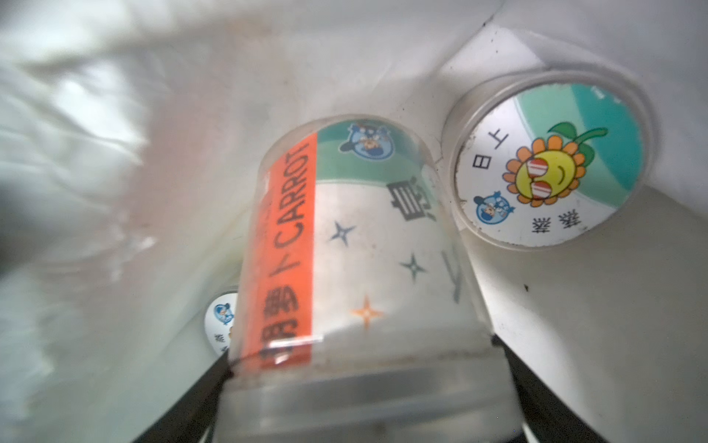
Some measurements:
If the camera focused exactly on the sunflower jar at (547, 164), would the carrot jar at (344, 246) be blurred because it lies in front of the focus or behind the focus? -> In front of the focus
If the only one of the carrot jar at (344, 246) and the sunflower jar at (547, 164) left unmoved is the one nearest the lens, is the carrot jar at (344, 246) left unmoved? -> Yes
If the image were flipped only top to bottom, which side of the sunflower jar at (547, 164) would the carrot jar at (344, 246) be on, left or right? -> Left
Tracing a straight line with your finger from the sunflower jar at (547, 164) toward the carrot jar at (344, 246), do you move right or left? -> Left
If the photo were a map with north at the top, would the sunflower jar at (547, 164) be north of the carrot jar at (344, 246)? -> Yes
